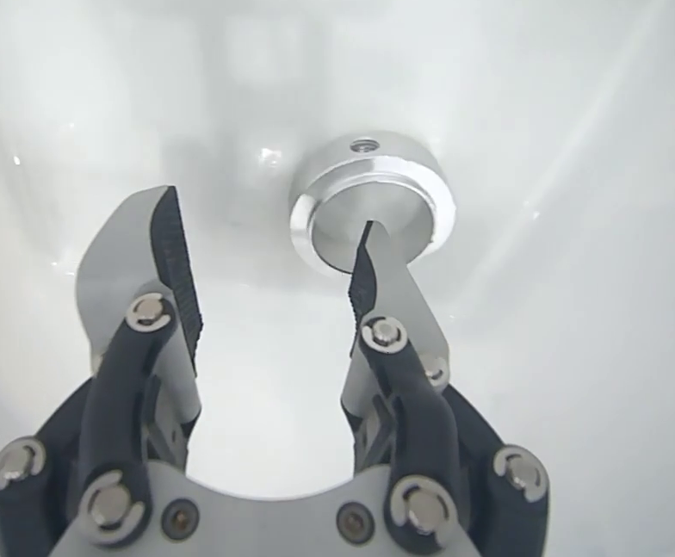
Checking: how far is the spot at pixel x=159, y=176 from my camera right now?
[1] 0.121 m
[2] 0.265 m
1

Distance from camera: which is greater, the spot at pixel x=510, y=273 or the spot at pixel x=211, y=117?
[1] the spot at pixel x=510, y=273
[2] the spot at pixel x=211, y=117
1

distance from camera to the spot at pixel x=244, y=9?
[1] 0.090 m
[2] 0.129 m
1

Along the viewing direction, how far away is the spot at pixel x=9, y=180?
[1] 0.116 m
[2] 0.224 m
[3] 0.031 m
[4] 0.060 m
1

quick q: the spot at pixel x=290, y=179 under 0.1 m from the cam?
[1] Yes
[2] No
2

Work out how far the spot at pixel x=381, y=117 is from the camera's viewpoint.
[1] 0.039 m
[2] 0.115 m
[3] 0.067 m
2

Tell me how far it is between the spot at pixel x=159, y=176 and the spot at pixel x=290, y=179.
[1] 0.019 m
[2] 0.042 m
2

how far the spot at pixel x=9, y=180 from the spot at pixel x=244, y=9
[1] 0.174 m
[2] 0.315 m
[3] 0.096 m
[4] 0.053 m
3

